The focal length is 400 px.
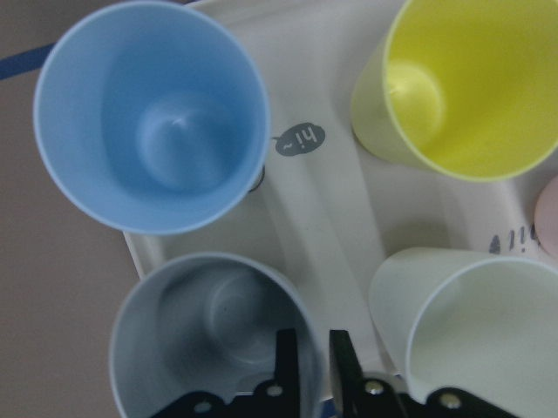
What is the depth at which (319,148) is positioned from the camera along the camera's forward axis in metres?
0.223

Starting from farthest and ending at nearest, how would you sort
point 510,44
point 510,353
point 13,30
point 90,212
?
1. point 13,30
2. point 510,353
3. point 510,44
4. point 90,212

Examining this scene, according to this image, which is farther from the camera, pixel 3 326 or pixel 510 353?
pixel 3 326

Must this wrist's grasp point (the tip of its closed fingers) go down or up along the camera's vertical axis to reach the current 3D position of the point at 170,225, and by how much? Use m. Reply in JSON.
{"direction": "up", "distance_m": 0.052}

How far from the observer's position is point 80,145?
0.151 meters

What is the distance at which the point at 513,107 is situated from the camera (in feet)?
0.549

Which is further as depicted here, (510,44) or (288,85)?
(288,85)

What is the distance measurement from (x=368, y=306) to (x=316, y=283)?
0.108 feet

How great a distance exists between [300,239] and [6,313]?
16.3 cm

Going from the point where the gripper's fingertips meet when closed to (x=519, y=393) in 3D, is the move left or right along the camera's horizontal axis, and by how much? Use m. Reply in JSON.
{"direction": "right", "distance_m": 0.087}

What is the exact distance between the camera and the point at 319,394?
0.476ft

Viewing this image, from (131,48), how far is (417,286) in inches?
5.69

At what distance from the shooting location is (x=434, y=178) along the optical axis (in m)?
0.228

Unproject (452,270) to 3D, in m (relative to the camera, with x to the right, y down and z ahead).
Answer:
(0.064, 0.022, 0.151)

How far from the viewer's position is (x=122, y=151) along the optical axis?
19.0cm

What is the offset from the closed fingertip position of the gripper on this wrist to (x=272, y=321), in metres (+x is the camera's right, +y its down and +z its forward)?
(-0.017, 0.003, 0.060)

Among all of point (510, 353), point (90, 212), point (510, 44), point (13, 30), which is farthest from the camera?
point (13, 30)

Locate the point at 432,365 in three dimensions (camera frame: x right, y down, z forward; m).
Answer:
(0.077, 0.079, 0.205)

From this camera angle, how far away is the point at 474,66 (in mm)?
184

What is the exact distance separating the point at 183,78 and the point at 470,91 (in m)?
0.137

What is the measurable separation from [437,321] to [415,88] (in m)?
0.131

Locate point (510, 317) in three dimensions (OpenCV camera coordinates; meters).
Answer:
(0.106, 0.050, 0.187)

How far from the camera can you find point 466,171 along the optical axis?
15.3cm

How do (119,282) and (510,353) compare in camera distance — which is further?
(119,282)

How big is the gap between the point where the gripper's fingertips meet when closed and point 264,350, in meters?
0.068

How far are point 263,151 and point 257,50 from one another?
99 mm

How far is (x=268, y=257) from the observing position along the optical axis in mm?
226
